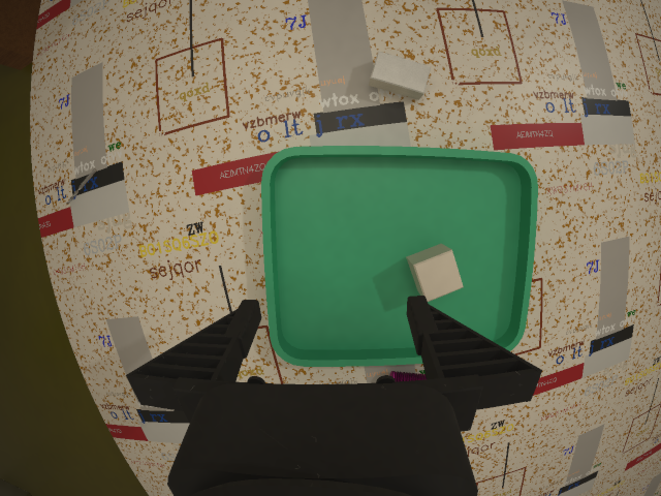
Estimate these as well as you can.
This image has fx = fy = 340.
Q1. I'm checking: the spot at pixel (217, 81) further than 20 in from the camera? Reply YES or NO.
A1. NO

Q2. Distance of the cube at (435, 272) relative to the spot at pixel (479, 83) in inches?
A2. approximately 6 in

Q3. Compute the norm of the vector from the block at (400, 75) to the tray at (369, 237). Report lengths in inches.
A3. approximately 5 in

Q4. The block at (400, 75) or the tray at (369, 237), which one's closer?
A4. the block

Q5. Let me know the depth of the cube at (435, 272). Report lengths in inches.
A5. approximately 9 in

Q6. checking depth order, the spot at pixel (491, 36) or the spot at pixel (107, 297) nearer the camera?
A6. the spot at pixel (491, 36)

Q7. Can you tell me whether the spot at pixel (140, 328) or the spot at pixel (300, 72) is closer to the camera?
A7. the spot at pixel (300, 72)

